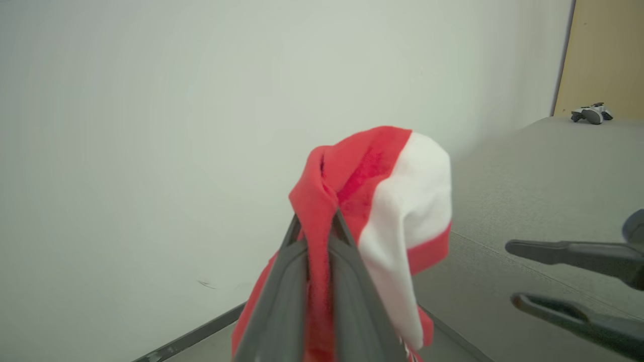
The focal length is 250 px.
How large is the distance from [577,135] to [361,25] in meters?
0.808

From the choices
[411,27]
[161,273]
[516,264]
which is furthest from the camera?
[411,27]

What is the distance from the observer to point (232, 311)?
0.747 meters

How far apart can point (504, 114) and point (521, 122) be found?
0.219m

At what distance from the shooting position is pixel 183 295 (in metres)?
0.658

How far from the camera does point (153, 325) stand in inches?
25.01

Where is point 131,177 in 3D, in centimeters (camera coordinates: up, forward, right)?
(3.2, 52.4, -41.9)

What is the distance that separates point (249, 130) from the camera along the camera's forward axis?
61.6 centimetres

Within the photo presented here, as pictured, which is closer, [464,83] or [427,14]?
[427,14]

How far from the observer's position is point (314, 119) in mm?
692

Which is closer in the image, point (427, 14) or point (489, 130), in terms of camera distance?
point (427, 14)

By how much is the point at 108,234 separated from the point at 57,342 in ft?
0.981

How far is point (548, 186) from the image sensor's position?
0.528 metres

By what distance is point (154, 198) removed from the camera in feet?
1.830

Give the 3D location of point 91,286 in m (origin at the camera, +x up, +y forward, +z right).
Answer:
(-0.220, 0.538, -0.534)

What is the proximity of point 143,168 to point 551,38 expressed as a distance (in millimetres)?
1893

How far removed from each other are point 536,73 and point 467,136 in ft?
2.029

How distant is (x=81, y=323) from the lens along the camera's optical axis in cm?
54.4

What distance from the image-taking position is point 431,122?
931mm

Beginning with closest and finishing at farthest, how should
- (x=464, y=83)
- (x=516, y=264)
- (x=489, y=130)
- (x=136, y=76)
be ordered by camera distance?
(x=516, y=264) → (x=136, y=76) → (x=464, y=83) → (x=489, y=130)

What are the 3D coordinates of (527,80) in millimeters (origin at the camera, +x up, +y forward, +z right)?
(571, 1193, 1043)

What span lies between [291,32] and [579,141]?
0.930 metres

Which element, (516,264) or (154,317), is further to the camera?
(154,317)
